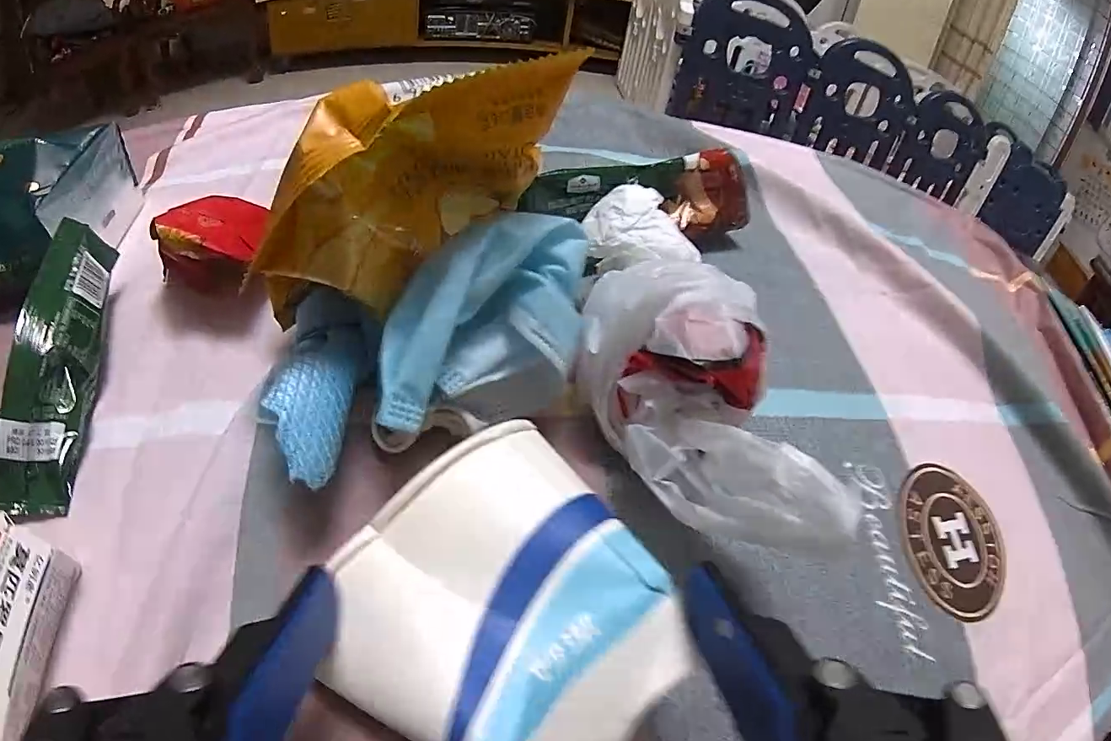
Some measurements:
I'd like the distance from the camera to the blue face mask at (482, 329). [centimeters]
15.6
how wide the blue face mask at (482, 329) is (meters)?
0.059
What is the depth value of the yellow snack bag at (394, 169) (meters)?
0.126
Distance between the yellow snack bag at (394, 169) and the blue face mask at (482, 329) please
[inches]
2.2
